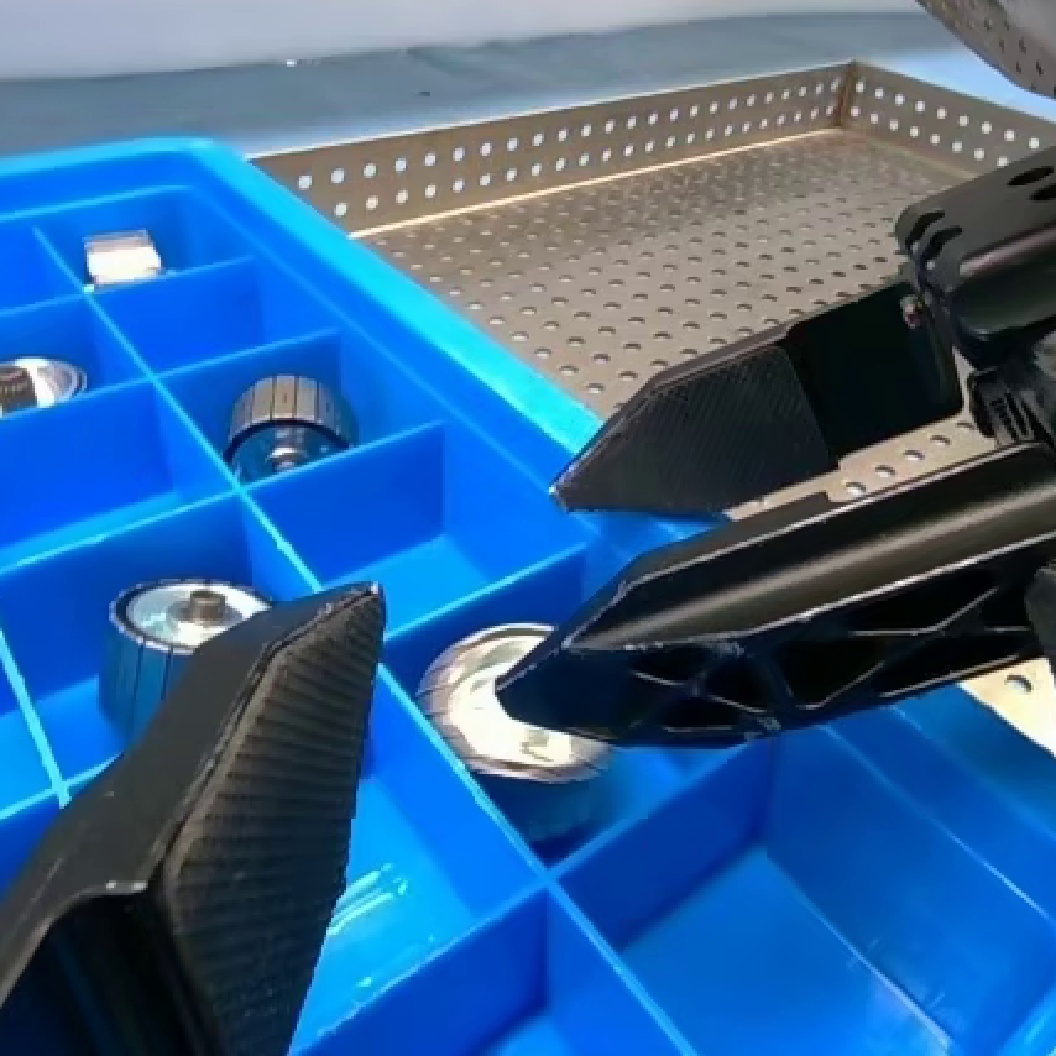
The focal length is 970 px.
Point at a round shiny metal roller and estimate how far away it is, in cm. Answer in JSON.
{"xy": [159, 621], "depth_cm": 18.4}
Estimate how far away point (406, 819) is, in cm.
17.7
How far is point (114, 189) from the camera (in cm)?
29.4
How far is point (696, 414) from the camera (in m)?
0.173
